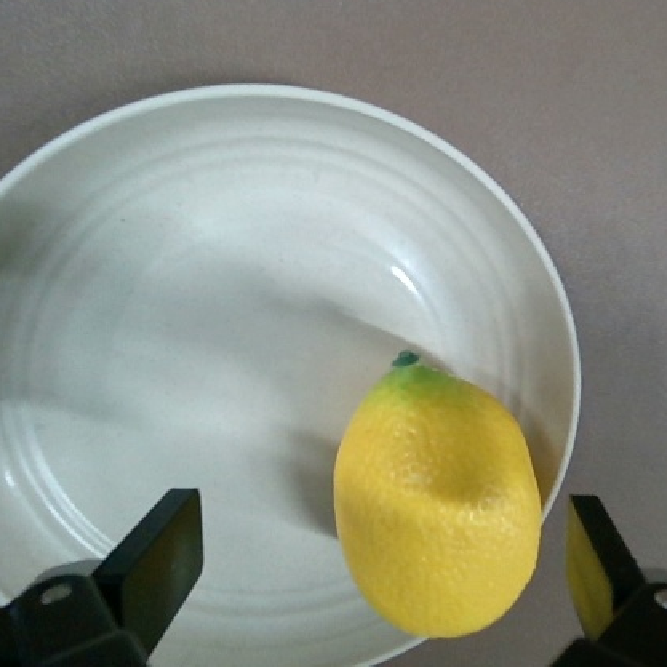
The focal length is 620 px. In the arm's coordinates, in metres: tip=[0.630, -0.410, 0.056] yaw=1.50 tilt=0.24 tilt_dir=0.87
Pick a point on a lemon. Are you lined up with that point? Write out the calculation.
Lemon: at (437, 499)
Spot straight below the gripper: (384, 521)
Error right in the image ~ 0.014 m
Error up in the image ~ 0.007 m
Image right, in the arm's axes = (cos(yaw), sin(yaw)) = (cos(1.50), sin(1.50)) = (0.071, 0.997)
Image up, in the arm's axes = (-sin(yaw), cos(yaw)) = (-0.997, 0.071)
Move = error right * image right + error up * image up = 0.014 * (0.071, 0.997) + 0.007 * (-0.997, 0.071) = (-0.006, 0.014) m
Goal = tip + move = (0.630, -0.410) + (-0.006, 0.014) = (0.624, -0.396) m
Distance to move = sqrt((-0.006)**2 + 0.014**2) = 0.015 m
Lined up (within 0.02 m)? 0.015 < 0.02, so yes
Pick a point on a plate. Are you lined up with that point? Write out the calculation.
Plate: at (147, 299)
Spot straight below the gripper: (384, 521)
Error right in the image ~ -0.065 m
Error up in the image ~ 0.055 m
Image right, in the arm's axes = (cos(yaw), sin(yaw)) = (cos(1.50), sin(1.50)) = (0.071, 0.997)
Image up, in the arm's axes = (-sin(yaw), cos(yaw)) = (-0.997, 0.071)
Move = error right * image right + error up * image up = -0.065 * (0.071, 0.997) + 0.055 * (-0.997, 0.071) = (-0.059, -0.061) m
Goal = tip + move = (0.630, -0.410) + (-0.059, -0.061) = (0.571, -0.471) m
Distance to move = sqrt((-0.059)**2 + (-0.061)**2) = 0.085 m
Lined up (within 0.02 m)? 0.085 >= 0.02, so no
